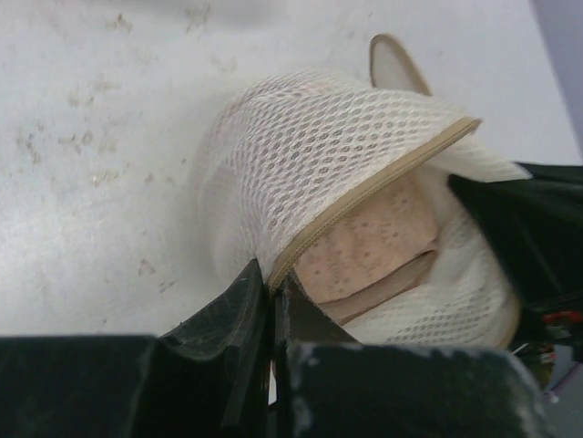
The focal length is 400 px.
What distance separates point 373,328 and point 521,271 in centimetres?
8.4

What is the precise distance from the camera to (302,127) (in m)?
0.162

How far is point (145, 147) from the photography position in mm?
325

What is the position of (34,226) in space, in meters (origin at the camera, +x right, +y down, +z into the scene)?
(-0.189, 0.006, 0.284)

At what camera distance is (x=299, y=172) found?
0.147 meters

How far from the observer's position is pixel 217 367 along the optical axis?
2.00 inches

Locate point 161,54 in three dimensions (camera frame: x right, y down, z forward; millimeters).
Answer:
(-113, -143, 343)

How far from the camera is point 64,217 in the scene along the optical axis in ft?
0.962

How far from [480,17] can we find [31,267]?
594 mm

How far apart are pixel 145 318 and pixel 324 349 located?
306 mm

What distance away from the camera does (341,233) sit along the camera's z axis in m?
0.245

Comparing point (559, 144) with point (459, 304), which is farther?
point (559, 144)

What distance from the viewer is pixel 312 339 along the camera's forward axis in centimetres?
7.6

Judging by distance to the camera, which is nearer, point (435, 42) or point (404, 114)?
point (404, 114)

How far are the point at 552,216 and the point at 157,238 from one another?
0.268 meters

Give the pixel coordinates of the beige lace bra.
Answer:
[369,245]

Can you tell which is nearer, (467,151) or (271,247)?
(271,247)

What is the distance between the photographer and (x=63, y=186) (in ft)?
0.971
